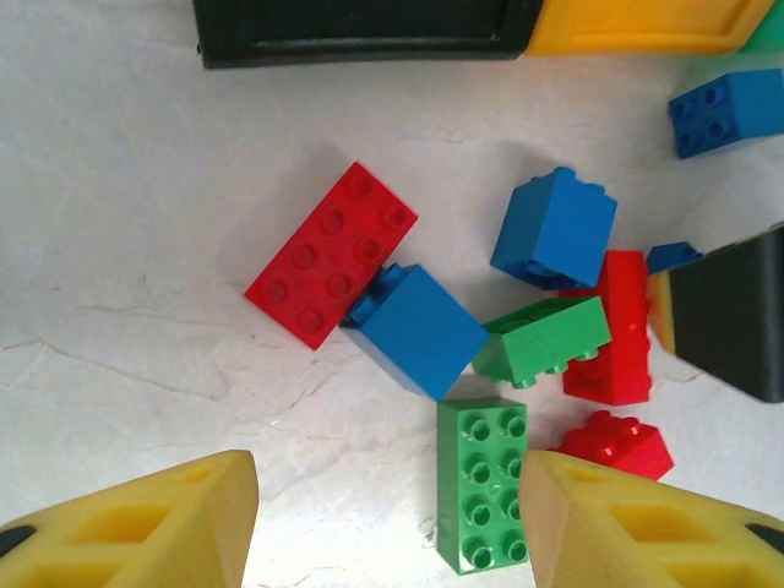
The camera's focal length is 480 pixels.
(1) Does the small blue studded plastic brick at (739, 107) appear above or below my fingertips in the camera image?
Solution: above
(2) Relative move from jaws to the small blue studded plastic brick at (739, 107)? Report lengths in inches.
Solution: right: 6.5 / up: 2.1 / forward: 6.6
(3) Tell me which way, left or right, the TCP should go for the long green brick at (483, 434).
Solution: right
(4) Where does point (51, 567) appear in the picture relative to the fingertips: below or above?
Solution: below
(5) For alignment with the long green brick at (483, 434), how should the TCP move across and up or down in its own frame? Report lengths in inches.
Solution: right: 1.5 / down: 2.3
